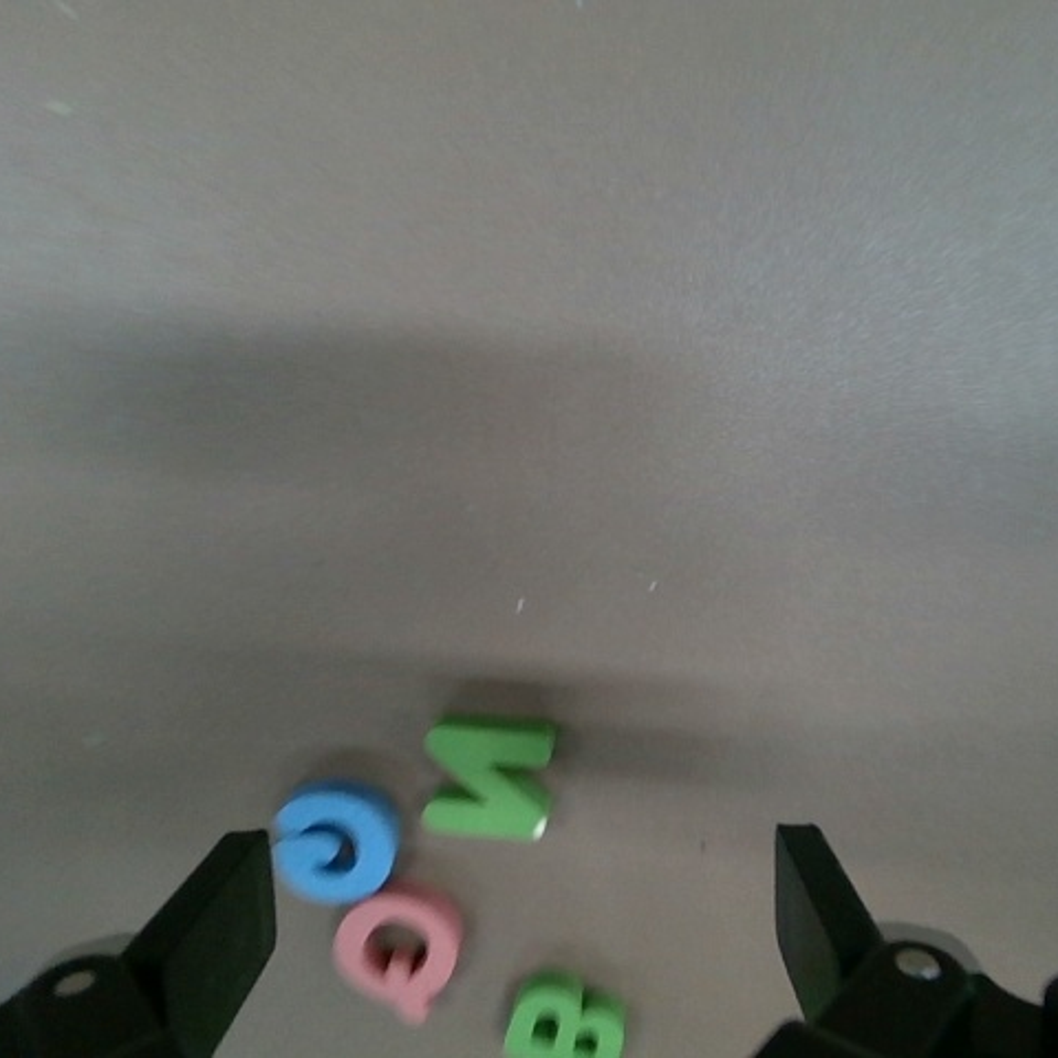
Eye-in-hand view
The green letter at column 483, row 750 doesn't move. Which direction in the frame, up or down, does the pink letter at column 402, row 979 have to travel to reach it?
Up
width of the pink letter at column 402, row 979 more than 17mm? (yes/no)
Yes
